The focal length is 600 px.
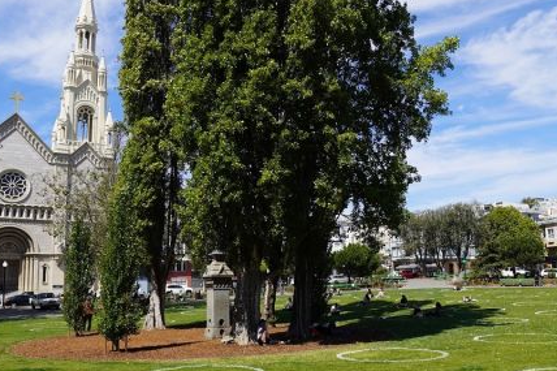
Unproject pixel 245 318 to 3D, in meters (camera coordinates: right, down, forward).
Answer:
(-1.07, 4.29, 19.19)

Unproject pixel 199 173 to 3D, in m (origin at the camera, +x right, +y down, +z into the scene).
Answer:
(-2.30, -0.31, 17.66)

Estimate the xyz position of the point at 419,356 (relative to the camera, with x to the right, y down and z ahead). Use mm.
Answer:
(3474, 4217, 14672)

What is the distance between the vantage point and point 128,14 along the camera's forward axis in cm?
2636

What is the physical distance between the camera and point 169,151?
24.3 m

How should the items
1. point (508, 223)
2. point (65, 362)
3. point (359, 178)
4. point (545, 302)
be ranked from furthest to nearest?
point (508, 223) > point (545, 302) > point (359, 178) > point (65, 362)

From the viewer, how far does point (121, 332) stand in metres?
18.1

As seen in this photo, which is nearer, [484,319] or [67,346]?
[67,346]

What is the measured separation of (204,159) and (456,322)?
12.2 m

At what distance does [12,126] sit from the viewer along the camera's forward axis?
7059 cm

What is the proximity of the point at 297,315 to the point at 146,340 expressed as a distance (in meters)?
5.82

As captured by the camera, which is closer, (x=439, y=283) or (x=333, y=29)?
(x=333, y=29)

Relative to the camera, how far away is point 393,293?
52.6m

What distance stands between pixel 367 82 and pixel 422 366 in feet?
34.2

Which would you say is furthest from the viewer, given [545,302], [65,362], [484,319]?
[545,302]

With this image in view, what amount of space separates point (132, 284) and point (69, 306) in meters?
5.50

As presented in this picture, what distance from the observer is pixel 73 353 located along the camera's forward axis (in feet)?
59.8

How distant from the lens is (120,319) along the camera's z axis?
59.1 ft

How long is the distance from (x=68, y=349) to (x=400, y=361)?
36.1ft

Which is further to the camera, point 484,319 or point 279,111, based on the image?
point 484,319

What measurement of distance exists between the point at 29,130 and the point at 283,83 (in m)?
62.4

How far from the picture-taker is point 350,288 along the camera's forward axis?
70.8 m

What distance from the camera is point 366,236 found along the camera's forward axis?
21633 mm
